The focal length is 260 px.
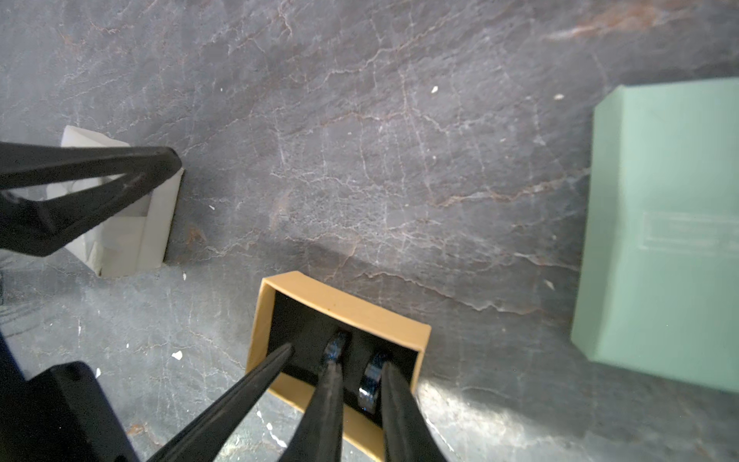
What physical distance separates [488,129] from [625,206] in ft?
0.168

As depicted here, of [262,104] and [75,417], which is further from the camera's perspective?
[262,104]

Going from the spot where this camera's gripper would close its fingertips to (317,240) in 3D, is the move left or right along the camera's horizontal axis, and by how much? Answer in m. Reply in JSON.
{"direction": "left", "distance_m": 0.025}

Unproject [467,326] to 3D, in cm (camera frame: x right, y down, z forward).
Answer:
(4.5, 3.8, 11.0)

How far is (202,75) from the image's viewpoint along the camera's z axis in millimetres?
176

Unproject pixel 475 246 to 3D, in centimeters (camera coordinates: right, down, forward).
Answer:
(4.8, 0.6, 10.9)

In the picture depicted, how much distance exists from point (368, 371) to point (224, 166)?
0.145m

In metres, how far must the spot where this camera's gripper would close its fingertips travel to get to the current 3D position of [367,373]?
0.009

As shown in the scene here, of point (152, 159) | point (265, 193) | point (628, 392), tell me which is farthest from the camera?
point (265, 193)

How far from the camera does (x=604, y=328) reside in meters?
0.079

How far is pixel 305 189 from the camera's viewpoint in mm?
143

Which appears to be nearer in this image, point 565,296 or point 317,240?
point 565,296

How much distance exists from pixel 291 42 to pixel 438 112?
0.094 m

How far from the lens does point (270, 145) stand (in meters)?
0.152

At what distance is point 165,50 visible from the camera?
192 millimetres

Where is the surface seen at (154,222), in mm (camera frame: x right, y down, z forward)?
(-142, -5, 176)

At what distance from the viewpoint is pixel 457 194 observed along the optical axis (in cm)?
11.2

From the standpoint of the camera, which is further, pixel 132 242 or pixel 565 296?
pixel 132 242

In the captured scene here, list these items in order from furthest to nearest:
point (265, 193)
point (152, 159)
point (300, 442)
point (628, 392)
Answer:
point (265, 193) → point (152, 159) → point (628, 392) → point (300, 442)

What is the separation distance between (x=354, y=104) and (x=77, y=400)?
6.47 inches

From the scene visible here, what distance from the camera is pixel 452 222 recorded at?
112mm

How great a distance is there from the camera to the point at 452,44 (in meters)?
0.112

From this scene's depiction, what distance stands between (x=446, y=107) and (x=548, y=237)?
64 mm

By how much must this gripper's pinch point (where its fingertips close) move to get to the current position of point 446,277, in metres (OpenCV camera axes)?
(0.036, -0.031, 0.018)

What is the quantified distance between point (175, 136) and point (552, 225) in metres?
0.234

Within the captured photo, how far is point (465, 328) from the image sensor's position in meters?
0.110

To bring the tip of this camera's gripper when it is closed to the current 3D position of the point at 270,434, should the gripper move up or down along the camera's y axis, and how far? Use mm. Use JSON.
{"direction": "down", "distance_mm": 62}
